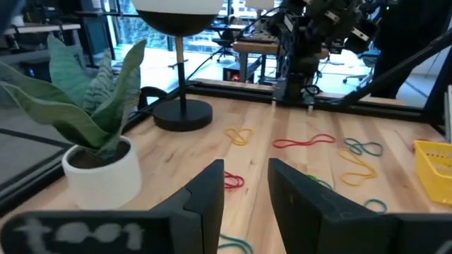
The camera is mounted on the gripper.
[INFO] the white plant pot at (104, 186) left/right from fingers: left by 179 mm
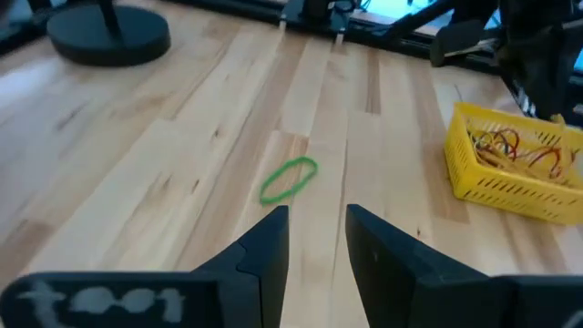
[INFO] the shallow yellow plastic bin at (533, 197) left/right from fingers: right by 220 mm
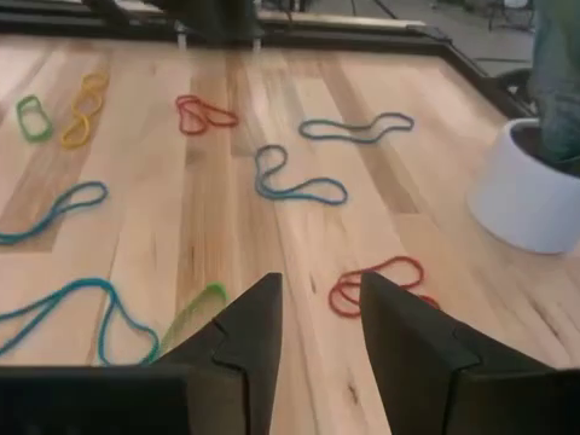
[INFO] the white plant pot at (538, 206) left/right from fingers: right by 185 mm
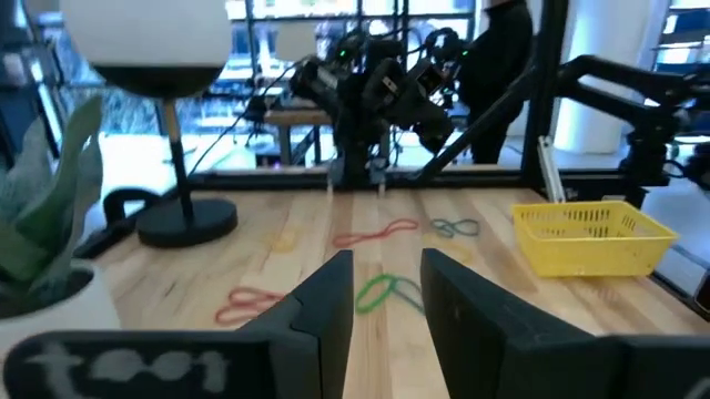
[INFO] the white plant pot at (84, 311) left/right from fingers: left by 240 mm
